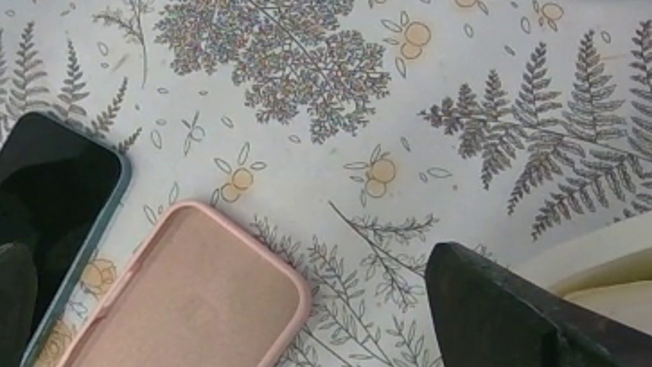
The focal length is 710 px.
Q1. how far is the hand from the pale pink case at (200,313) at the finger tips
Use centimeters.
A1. 15.3

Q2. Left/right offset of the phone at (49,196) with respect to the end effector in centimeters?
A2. left 8.5

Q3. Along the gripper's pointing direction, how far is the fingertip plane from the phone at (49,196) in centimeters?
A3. 12.5

